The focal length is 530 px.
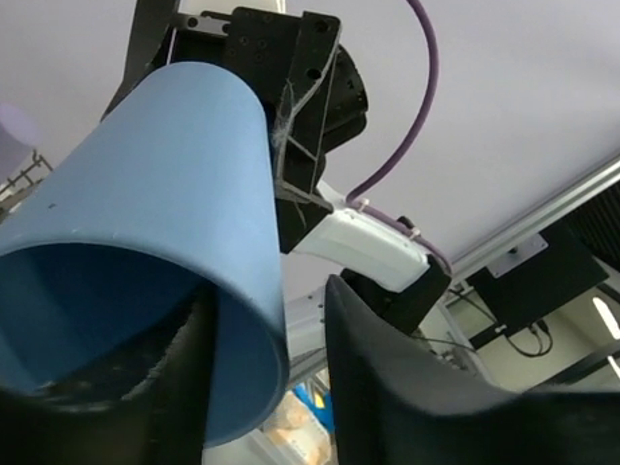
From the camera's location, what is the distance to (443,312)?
3.467 ft

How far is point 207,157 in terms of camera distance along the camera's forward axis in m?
0.145

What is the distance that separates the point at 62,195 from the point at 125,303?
0.065 m

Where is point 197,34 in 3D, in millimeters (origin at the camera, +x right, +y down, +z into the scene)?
(-64, -111, 289)

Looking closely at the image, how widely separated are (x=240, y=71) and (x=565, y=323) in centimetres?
533.0

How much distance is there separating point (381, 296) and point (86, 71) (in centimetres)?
53.7

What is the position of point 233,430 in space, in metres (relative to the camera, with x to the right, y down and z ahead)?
(-0.021, 0.053, 0.140)

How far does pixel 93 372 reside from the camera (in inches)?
3.19

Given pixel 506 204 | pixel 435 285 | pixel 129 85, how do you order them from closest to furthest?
pixel 129 85 < pixel 435 285 < pixel 506 204

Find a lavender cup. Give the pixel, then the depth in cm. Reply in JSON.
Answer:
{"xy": [2, 145], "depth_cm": 54.5}

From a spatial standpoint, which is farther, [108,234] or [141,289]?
[141,289]

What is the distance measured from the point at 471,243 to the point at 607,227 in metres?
4.094

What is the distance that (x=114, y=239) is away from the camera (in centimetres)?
10.4

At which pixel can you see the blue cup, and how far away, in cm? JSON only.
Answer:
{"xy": [156, 219], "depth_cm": 11.2}

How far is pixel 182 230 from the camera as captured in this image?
0.368 feet

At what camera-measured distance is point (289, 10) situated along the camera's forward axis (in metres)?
0.739

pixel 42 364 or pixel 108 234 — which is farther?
pixel 42 364

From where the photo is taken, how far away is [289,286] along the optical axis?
0.894 metres

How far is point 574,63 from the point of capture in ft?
2.658
